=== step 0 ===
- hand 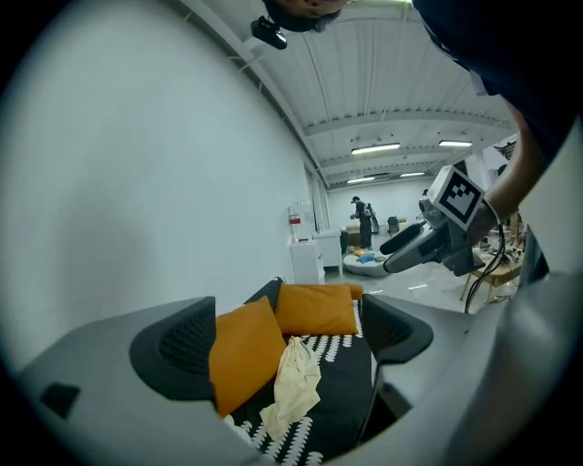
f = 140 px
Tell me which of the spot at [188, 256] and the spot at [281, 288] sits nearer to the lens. the spot at [188, 256]
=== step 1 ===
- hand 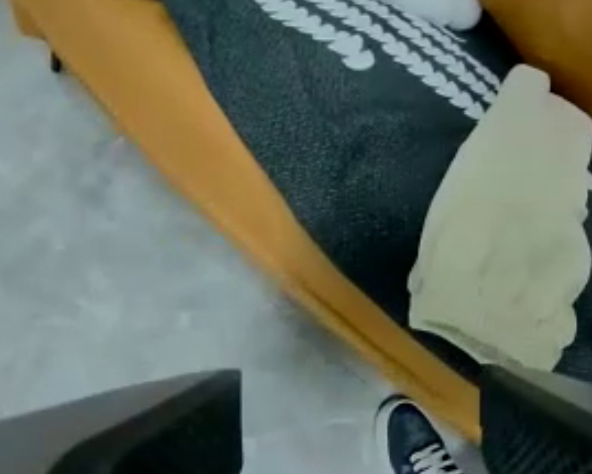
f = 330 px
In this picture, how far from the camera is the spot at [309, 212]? approximately 0.21 m
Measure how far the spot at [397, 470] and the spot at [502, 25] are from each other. approximately 0.75 m
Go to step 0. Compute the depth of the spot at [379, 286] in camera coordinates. approximately 1.86 m
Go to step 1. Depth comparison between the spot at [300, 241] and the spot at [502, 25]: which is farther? the spot at [502, 25]
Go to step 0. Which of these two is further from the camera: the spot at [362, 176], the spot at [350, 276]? the spot at [362, 176]
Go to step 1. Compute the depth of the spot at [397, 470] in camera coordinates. approximately 0.46 m
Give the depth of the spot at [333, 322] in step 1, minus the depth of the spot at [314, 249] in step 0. -1.26 m
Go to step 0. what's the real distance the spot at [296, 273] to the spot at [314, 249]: approximately 0.37 m
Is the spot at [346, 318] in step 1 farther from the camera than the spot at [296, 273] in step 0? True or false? false
